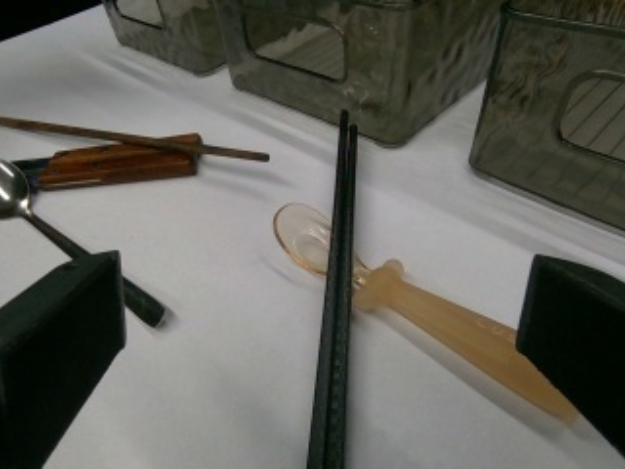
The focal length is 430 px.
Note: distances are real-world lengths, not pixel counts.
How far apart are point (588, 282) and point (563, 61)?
0.396ft

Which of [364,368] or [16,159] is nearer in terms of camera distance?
[364,368]

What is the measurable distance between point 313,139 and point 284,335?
0.433ft

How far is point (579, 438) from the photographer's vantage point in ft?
0.439

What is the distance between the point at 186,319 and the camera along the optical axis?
0.174 m

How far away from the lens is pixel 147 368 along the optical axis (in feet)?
0.522

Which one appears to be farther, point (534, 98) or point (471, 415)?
point (534, 98)

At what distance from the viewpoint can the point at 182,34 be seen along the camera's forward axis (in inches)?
12.37

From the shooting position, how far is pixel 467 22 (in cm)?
23.5

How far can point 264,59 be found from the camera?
27.1 cm

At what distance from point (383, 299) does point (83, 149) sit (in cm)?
21.0

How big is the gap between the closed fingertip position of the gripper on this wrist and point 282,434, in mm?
66

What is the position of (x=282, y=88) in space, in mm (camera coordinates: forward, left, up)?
(274, 20, 94)

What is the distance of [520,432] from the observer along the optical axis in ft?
0.445

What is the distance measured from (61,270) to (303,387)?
98mm

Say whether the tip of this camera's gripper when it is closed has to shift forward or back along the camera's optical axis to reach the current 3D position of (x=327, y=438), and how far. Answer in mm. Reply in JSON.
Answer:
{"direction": "forward", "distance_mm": 21}

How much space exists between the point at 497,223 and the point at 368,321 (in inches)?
3.08

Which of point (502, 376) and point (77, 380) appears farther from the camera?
point (502, 376)

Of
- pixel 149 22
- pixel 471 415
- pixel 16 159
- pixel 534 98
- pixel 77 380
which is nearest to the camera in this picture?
pixel 77 380

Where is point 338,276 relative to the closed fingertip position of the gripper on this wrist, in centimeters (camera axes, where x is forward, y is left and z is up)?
(5.9, -1.1, -1.0)

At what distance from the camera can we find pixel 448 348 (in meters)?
0.157

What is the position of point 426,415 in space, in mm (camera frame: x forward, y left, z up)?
(141, -37, -59)

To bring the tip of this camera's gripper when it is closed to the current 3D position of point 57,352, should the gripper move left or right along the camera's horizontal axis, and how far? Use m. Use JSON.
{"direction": "left", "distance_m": 0.038}

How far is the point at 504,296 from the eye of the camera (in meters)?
0.171

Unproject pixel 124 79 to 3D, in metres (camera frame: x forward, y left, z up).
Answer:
(0.349, 0.161, 0.133)

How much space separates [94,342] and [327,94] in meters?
0.210

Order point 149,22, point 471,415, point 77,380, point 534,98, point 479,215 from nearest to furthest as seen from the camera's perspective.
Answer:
1. point 77,380
2. point 471,415
3. point 534,98
4. point 479,215
5. point 149,22
